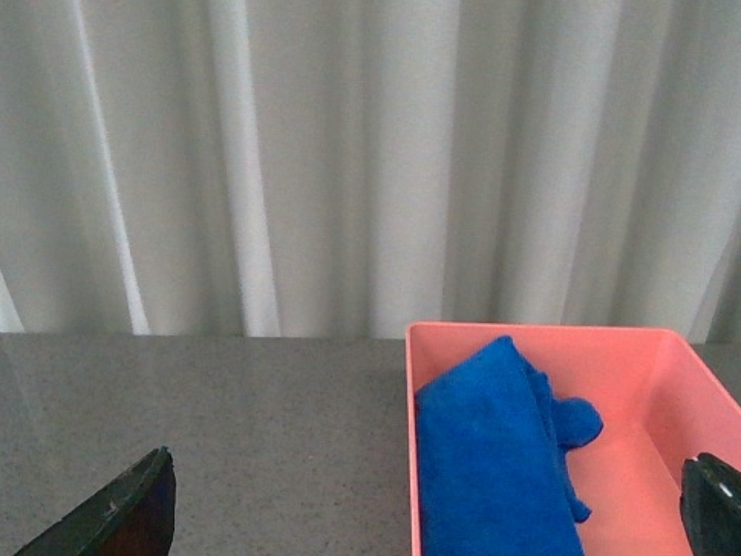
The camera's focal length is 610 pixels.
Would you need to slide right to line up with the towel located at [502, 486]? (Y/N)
Y.
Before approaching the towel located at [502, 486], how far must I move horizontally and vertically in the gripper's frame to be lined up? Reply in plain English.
In gripper coordinates, pointing the fingers straight at the towel located at [502, 486] calls for a shift of 3.3 inches to the right and 9.2 inches down.
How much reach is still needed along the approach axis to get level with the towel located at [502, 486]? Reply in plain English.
The along-axis distance from the fingertips to the towel located at [502, 486] works out to 9.3 inches.
